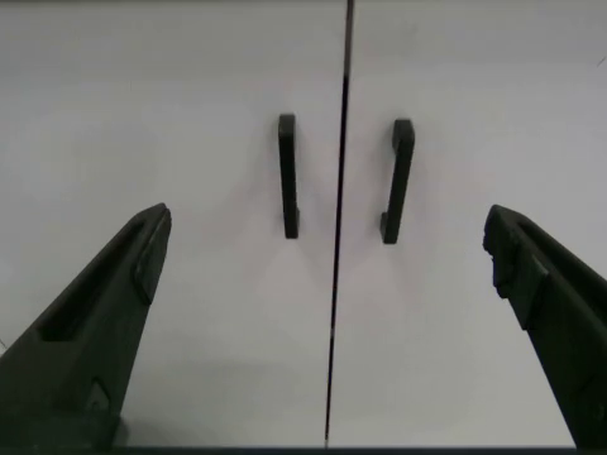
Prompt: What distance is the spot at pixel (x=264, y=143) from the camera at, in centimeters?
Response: Approx. 31.1 centimeters.

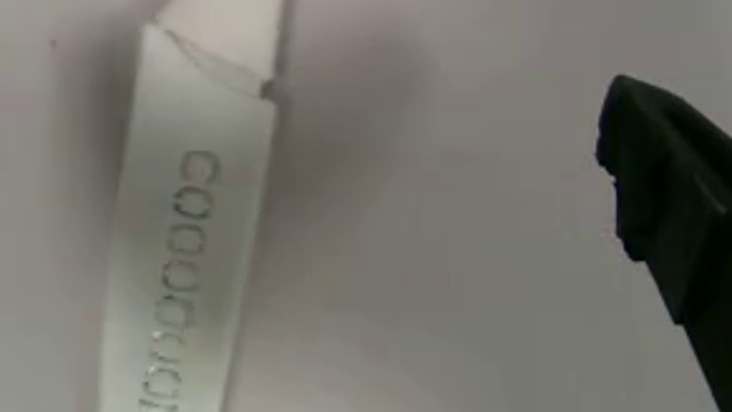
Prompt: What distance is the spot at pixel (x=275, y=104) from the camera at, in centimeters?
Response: Approx. 16.2 centimeters.

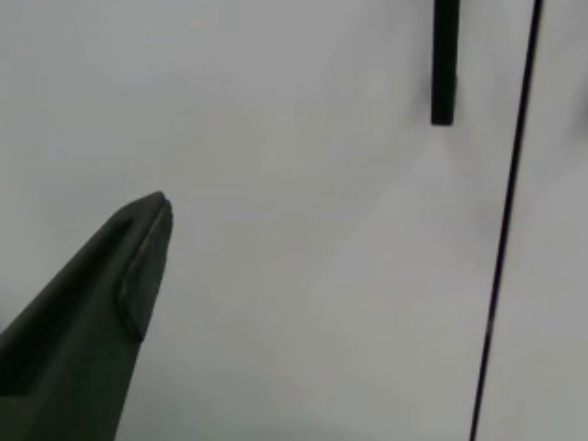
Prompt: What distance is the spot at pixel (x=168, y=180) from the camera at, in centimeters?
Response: Approx. 38.3 centimeters.

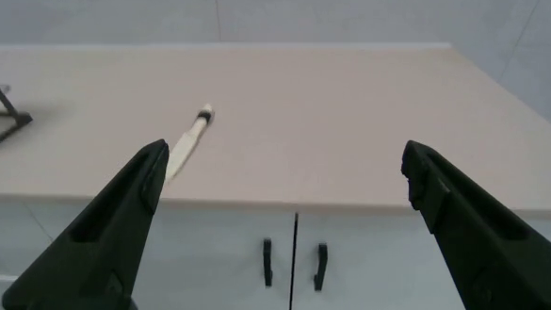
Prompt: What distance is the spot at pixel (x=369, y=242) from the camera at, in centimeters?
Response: Approx. 44.9 centimeters.

